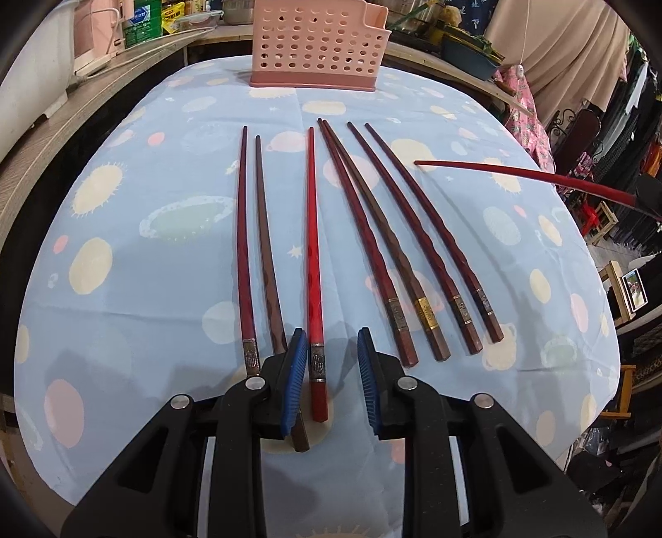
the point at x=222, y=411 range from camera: 6.3 cm
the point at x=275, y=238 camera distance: 15.8 cm
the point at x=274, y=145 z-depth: 20.5 cm
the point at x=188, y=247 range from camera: 14.5 cm
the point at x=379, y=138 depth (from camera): 23.3 cm
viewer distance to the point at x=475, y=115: 36.9 cm
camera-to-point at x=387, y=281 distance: 15.3 cm
